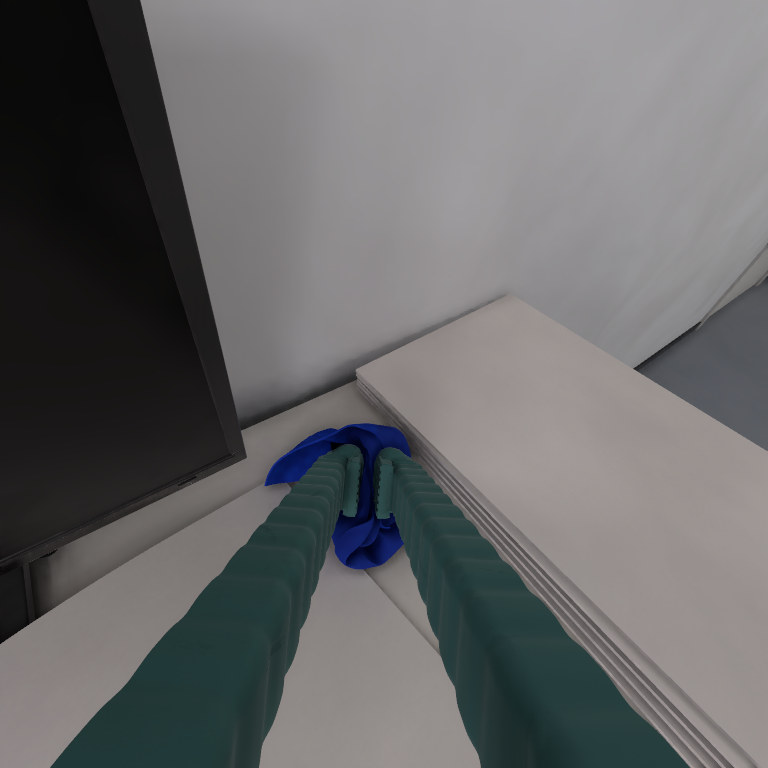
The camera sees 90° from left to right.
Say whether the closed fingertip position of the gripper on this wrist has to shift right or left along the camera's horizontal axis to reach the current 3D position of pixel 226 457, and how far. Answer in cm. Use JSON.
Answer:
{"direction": "left", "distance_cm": 9.5}

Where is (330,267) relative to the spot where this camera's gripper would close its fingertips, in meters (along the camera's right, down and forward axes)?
(-0.031, -0.169, 0.018)

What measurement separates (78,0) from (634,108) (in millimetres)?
535

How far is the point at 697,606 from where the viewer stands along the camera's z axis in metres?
0.26

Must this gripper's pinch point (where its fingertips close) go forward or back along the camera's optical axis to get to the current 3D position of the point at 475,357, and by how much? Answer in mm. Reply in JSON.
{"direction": "forward", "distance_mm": 123}

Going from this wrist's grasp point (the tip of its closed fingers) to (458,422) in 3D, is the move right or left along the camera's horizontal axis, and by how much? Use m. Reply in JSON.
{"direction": "right", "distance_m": 0.081}

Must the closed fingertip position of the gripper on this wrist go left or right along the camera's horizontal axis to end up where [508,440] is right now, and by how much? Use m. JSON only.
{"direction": "right", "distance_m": 0.125}

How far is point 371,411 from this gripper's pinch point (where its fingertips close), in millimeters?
100

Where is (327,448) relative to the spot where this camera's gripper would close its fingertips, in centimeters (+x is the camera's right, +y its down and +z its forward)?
(-3.6, -1.8, 3.4)

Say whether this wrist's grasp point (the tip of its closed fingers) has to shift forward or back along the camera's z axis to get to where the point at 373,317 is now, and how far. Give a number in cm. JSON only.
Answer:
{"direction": "forward", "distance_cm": 9.0}

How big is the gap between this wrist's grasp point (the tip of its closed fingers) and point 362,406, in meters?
0.10

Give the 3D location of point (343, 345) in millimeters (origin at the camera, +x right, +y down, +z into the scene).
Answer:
(-41, -39, 384)

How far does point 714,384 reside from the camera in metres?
1.63

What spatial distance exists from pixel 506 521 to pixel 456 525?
0.16 metres

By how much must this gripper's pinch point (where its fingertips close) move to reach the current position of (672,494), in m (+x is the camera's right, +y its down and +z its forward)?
(0.256, 0.020, 0.027)

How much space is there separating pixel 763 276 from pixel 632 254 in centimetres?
237.9

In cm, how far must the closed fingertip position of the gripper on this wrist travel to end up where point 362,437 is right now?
3.2

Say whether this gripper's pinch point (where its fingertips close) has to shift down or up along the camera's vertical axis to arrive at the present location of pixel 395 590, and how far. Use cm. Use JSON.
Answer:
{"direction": "down", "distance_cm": 7.4}

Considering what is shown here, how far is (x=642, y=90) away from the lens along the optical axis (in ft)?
1.34

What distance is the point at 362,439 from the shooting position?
29.9cm
